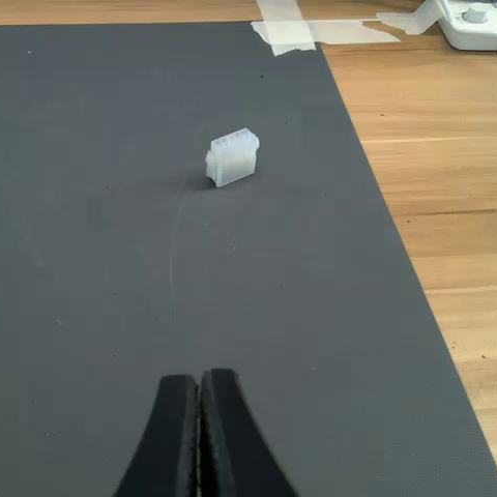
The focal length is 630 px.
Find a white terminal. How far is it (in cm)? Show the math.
Position in the image: (232, 154)
Edge pixels: (206, 167), (258, 146)
Size in pixels = √((258 − 206)² + (167 − 146)²) = 56 px
Actual size ≈ 2.9 cm
Depth = focal length × actual size ÷ size in pixels = 630 × 2.9 ÷ 56 = 32.6 cm
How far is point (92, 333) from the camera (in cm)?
27.5
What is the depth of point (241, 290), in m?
0.291
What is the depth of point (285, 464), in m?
0.238
